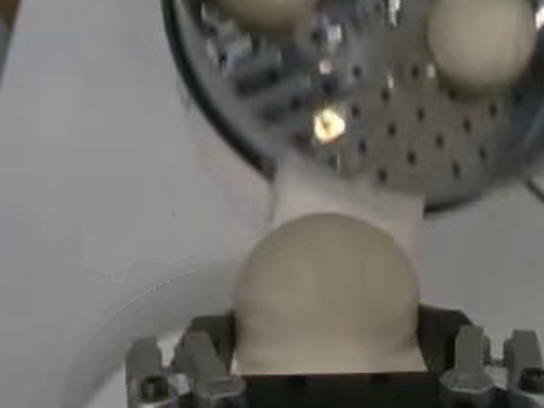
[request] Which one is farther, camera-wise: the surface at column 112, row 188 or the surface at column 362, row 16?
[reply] the surface at column 112, row 188
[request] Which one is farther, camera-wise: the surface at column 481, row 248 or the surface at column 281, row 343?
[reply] the surface at column 481, row 248
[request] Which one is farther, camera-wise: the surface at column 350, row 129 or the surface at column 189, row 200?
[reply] the surface at column 189, row 200
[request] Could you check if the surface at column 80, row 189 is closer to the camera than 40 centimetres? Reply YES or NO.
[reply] NO
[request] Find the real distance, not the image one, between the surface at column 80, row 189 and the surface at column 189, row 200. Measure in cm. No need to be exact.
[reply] 9 centimetres
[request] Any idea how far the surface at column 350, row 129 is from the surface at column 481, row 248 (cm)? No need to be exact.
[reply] 23 centimetres
